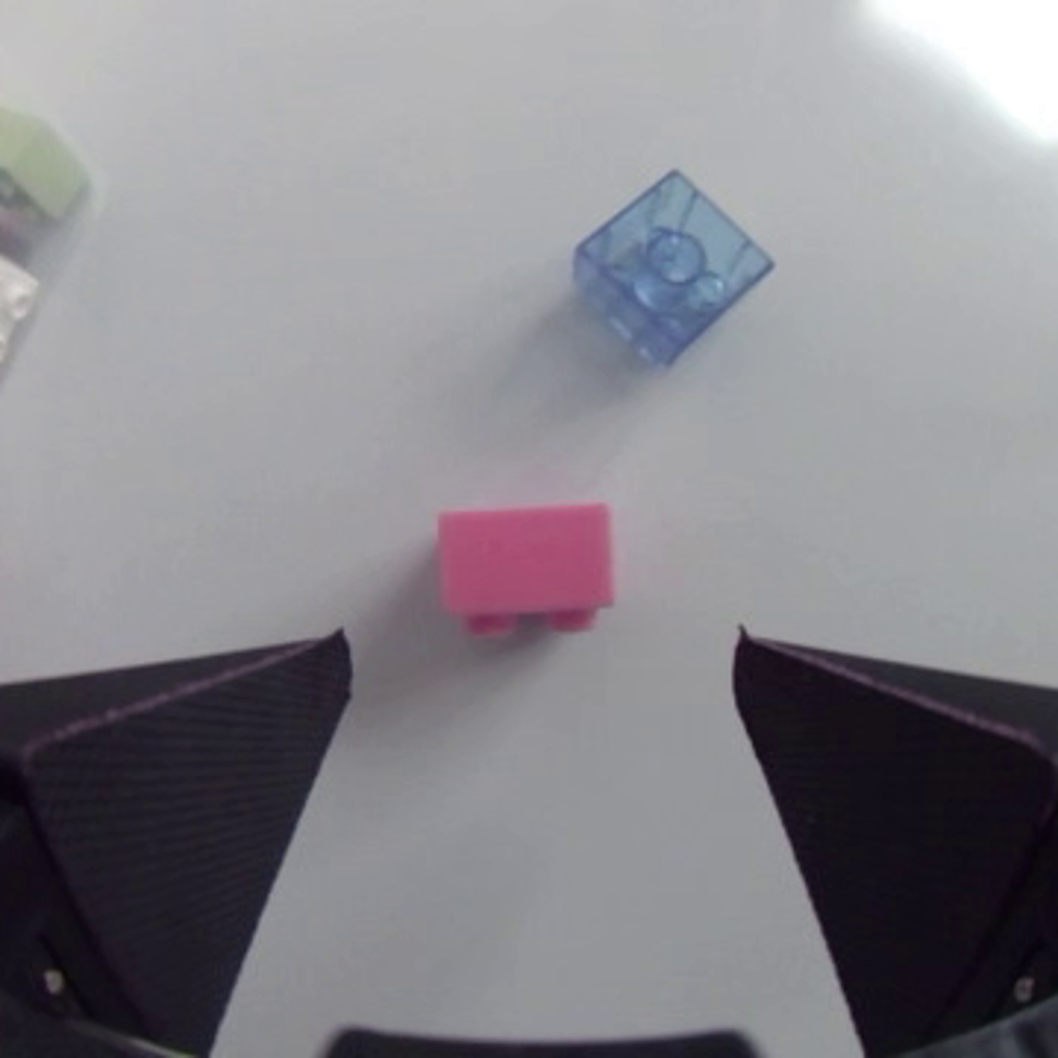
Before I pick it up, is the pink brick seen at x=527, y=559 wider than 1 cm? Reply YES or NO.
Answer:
YES
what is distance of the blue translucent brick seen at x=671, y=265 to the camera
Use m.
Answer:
0.135 m
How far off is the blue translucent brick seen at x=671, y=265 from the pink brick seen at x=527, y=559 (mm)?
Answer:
69 mm
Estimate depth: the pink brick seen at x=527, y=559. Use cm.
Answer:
11.9 cm
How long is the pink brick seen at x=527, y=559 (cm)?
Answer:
3.1 cm
